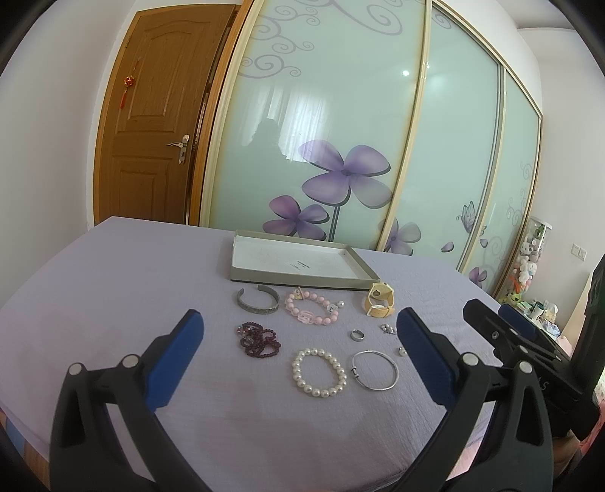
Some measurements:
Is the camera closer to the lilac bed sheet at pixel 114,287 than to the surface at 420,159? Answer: yes
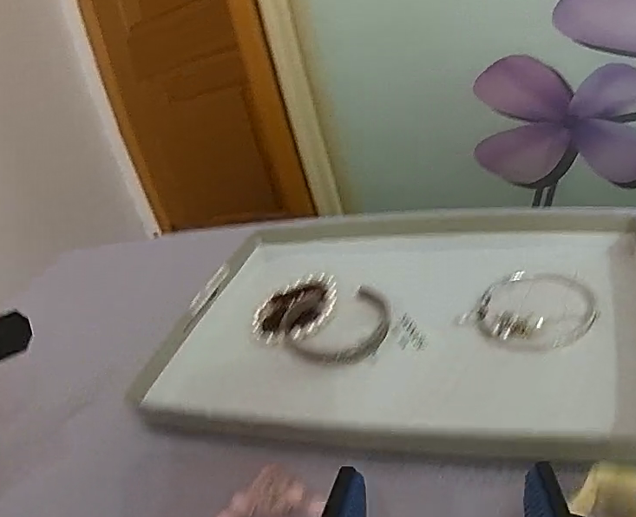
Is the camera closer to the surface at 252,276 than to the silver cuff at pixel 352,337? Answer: no
